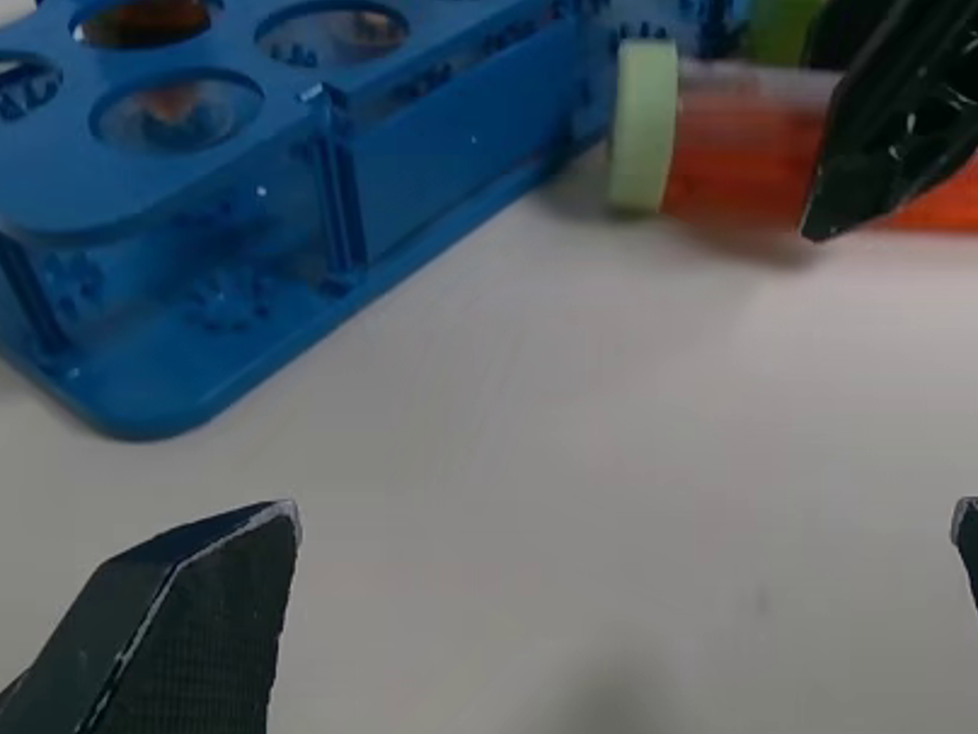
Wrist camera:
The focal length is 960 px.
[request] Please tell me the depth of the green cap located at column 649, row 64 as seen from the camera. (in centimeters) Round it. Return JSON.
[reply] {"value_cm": 20}
